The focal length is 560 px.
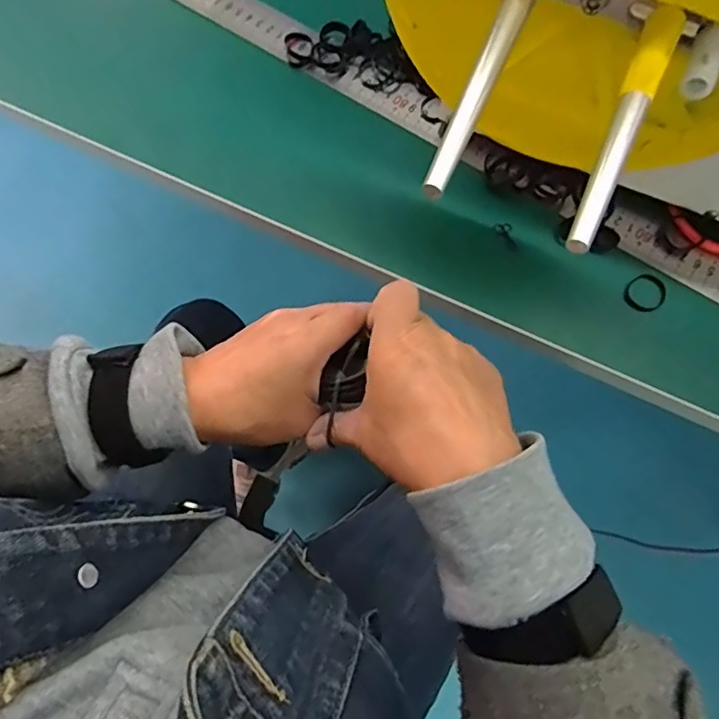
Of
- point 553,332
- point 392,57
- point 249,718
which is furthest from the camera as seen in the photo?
point 392,57

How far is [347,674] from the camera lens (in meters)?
0.22

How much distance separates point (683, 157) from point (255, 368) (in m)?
0.24

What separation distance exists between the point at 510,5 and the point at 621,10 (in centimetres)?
5.1

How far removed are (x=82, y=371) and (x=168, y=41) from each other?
0.32 meters

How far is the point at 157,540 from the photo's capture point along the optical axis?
0.785ft

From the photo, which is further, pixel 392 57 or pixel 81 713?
pixel 392 57

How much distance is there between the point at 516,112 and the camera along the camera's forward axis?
30.2 cm

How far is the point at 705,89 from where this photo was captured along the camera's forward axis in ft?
0.72

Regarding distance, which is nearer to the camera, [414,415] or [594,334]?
[414,415]

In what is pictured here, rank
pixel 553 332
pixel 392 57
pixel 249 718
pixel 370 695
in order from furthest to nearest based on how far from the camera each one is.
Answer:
pixel 392 57 → pixel 553 332 → pixel 370 695 → pixel 249 718

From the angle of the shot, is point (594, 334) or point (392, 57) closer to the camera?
point (594, 334)

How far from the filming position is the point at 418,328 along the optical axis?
26.6cm

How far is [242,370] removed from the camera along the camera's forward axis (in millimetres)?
286

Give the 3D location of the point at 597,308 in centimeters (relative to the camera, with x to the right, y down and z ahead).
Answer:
(15.9, -3.4, 37.3)

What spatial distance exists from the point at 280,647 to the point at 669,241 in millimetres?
355

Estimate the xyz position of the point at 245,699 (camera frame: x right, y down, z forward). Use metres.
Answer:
(-0.037, 0.109, 0.179)

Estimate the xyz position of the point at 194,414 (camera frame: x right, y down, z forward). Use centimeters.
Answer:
(-8.4, 2.8, 28.4)

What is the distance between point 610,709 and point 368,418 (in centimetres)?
15.0

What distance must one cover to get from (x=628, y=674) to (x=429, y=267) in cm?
25.4

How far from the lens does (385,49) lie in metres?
0.42

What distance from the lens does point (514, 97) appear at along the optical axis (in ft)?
0.96

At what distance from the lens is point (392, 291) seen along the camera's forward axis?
28.2cm
